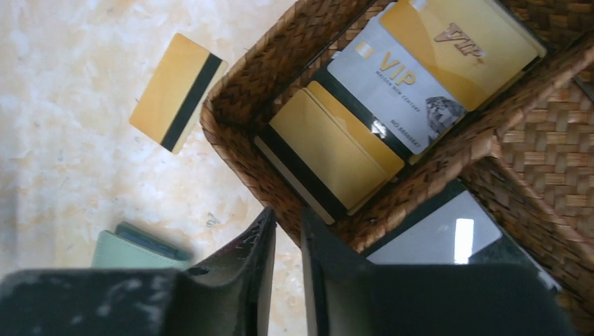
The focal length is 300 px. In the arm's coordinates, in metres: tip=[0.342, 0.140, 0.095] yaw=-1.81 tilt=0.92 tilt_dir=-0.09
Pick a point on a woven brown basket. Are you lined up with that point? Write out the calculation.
Woven brown basket: pixel (541, 206)
Going straight down, the gripper lands at: (312, 201)
Gap right in the picture ≈ 0.111 m
Gap up in the picture ≈ 0.004 m
Picture right, in the arm's axes = (cos(yaw), sin(yaw)) = (cos(-1.81), sin(-1.81)) = (-0.237, -0.972)
Picture up, in the arm's axes = (-sin(yaw), cos(yaw)) = (0.972, -0.237)
Move = gap right × picture right + gap up × picture up = 0.111 × (-0.237, -0.972) + 0.004 × (0.972, -0.237) = (-0.022, -0.109) m
Target = tip + move = (0.342, 0.140) + (-0.022, -0.109) = (0.320, 0.031) m
Distance to move = √((-0.022)² + (-0.109)²) = 0.111 m
Lined up (within 0.02 m)? 0.111 ≥ 0.02, so no
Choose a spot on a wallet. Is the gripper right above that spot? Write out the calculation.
Wallet: pixel (129, 248)
Going straight down, the gripper lands at: (312, 201)
Gap right in the picture ≈ -0.141 m
Gap up in the picture ≈ -0.038 m
Picture right, in the arm's axes = (cos(yaw), sin(yaw)) = (cos(-1.81), sin(-1.81)) = (-0.237, -0.972)
Picture up, in the arm's axes = (-sin(yaw), cos(yaw)) = (0.972, -0.237)
Move = gap right × picture right + gap up × picture up = -0.141 × (-0.237, -0.972) + (-0.038) × (0.972, -0.237) = (-0.004, 0.146) m
Target = tip + move = (0.342, 0.140) + (-0.004, 0.146) = (0.338, 0.286) m
Distance to move = √((-0.004)² + 0.146²) = 0.146 m
Lined up (within 0.02 m)? 0.146 ≥ 0.02, so no
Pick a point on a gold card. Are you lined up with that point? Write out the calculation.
Gold card: pixel (190, 69)
Going straight down, the gripper lands at: (312, 201)
Gap right in the picture ≈ -0.098 m
Gap up in the picture ≈ 0.106 m
Picture right, in the arm's axes = (cos(yaw), sin(yaw)) = (cos(-1.81), sin(-1.81)) = (-0.237, -0.972)
Picture up, in the arm's axes = (-sin(yaw), cos(yaw)) = (0.972, -0.237)
Move = gap right × picture right + gap up × picture up = -0.098 × (-0.237, -0.972) + 0.106 × (0.972, -0.237) = (0.126, 0.070) m
Target = tip + move = (0.342, 0.140) + (0.126, 0.070) = (0.468, 0.210) m
Distance to move = √(0.126² + 0.070²) = 0.144 m
Lined up (within 0.02 m)? 0.144 ≥ 0.02, so no
